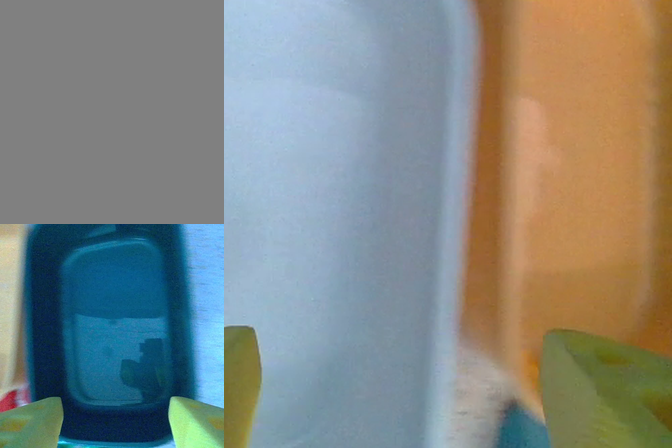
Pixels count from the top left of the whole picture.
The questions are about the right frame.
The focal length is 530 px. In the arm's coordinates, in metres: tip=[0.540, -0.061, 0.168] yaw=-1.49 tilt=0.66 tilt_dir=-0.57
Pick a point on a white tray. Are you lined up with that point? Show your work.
White tray: pixel (232, 109)
Where the gripper would land, going straight down: (256, 251)
Error right in the image ≈ -0.011 m
Error up in the image ≈ 0.062 m
Image right, in the arm's axes = (cos(yaw), sin(yaw)) = (cos(-1.49), sin(-1.49)) = (0.081, -0.997)
Image up, in the arm's axes = (-sin(yaw), cos(yaw)) = (0.997, 0.081)
Move = error right × image right + error up × image up = -0.011 × (0.081, -0.997) + 0.062 × (0.997, 0.081) = (0.061, 0.016) m
Target = tip + move = (0.540, -0.061) + (0.061, 0.016) = (0.601, -0.045) m
Length of the move = √(0.061² + 0.016²) = 0.063 m
Lined up (within 0.02 m)? 0.063 ≥ 0.02, so no
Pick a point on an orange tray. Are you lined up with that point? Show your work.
Orange tray: pixel (621, 150)
Where the gripper would land, going straight down: (256, 251)
Error right in the image ≈ 0.212 m
Error up in the image ≈ 0.050 m
Image right, in the arm's axes = (cos(yaw), sin(yaw)) = (cos(-1.49), sin(-1.49)) = (0.081, -0.997)
Image up, in the arm's axes = (-sin(yaw), cos(yaw)) = (0.997, 0.081)
Move = error right × image right + error up × image up = 0.212 × (0.081, -0.997) + 0.050 × (0.997, 0.081) = (0.067, -0.207) m
Target = tip + move = (0.540, -0.061) + (0.067, -0.207) = (0.607, -0.268) m
Length of the move = √(0.067² + (-0.207)²) = 0.218 m
Lined up (within 0.02 m)? 0.218 ≥ 0.02, so no
